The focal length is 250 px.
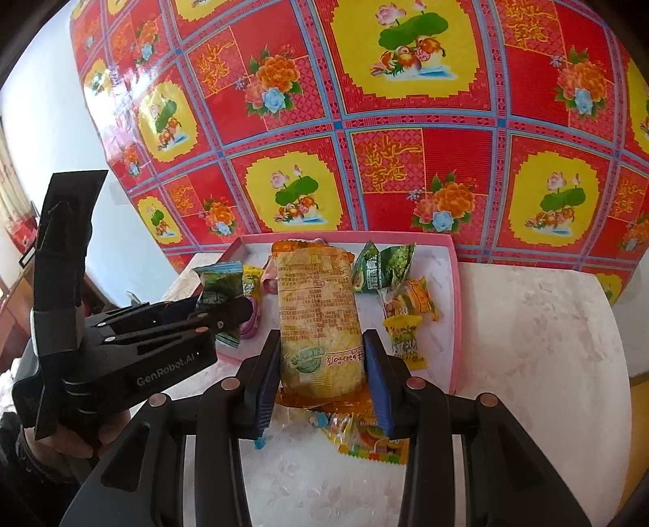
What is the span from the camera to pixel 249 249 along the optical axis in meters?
0.353

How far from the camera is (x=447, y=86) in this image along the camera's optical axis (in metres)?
0.142

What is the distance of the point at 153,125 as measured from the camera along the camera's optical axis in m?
0.239

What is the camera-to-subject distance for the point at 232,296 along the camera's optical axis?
17.3cm

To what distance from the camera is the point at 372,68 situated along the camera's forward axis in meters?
0.152

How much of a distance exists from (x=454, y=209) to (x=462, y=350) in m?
0.137

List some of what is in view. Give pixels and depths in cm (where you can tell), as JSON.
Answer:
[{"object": "pale marbled table", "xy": [548, 345]}, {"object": "long yellow cracker pack", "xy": [316, 308], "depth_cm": 11.9}]

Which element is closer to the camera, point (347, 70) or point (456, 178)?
point (347, 70)

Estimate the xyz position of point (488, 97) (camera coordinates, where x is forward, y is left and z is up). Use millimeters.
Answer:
(133, -133, 142)

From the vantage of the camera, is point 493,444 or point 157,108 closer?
point 493,444

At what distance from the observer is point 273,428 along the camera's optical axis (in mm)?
172

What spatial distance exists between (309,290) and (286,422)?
0.125m

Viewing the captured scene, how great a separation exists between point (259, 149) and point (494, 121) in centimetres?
23.4

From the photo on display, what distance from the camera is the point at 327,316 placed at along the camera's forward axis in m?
0.116

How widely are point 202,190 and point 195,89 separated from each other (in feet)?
0.479

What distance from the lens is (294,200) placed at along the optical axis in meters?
0.280

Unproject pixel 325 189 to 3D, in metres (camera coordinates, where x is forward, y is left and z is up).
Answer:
(0.258, -0.001, 0.089)

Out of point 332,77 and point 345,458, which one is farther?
point 332,77
